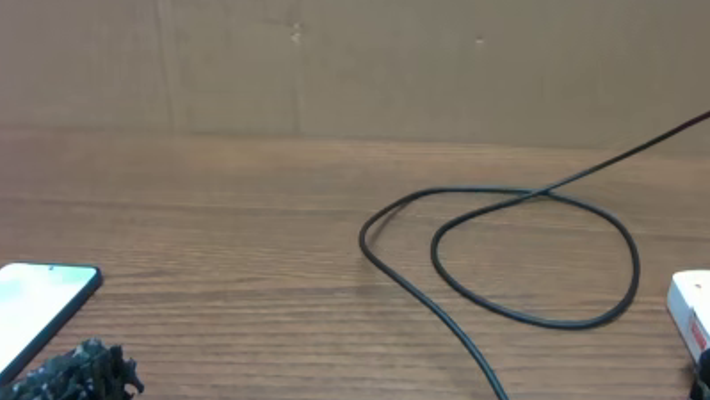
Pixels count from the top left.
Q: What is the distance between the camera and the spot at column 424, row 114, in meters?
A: 0.613 meters.
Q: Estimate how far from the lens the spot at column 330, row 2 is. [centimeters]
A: The depth is 57.7 centimeters.
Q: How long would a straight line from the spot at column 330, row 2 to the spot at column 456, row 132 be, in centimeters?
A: Somewhere around 18.9 centimeters.
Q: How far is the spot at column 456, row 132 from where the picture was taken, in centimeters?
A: About 61.5 centimeters.
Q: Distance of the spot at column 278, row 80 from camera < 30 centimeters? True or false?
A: false
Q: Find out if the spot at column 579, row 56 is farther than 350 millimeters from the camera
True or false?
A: true
